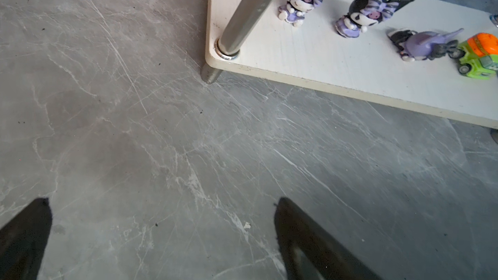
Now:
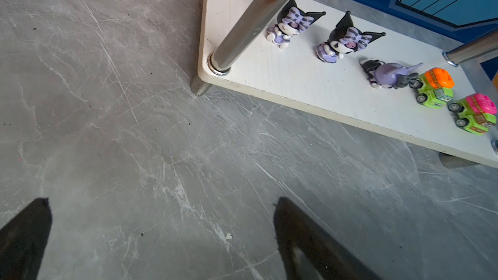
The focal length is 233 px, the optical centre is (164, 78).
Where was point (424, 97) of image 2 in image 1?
[468, 67]
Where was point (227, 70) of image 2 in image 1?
[236, 53]
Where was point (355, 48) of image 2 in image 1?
[379, 18]
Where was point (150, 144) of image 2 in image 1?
[161, 135]
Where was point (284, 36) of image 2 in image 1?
[298, 12]
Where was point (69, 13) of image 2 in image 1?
[75, 11]
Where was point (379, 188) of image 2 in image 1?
[417, 171]
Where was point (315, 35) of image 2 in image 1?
[333, 9]
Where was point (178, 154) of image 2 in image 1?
[190, 143]
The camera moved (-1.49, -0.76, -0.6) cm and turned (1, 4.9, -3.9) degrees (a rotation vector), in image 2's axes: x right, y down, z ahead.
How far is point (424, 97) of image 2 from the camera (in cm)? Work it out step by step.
Same point in image 1: (468, 67)
Lens distortion: small
Corrected for the turn = (468, 67) rotated by (-1, -4.9, 3.9) degrees = (419, 90)
Disparity in y = 90 - 97 = -7 px, too small to triangulate
Estimated depth: about 34.1 cm
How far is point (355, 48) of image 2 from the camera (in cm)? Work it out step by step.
Same point in image 1: (379, 18)
Lens distortion: small
Corrected for the turn = (379, 18) rotated by (-1, -4.9, 3.9) degrees = (347, 39)
Disparity in y = 39 - 48 = -9 px, too small to triangulate
Estimated depth: about 29.5 cm
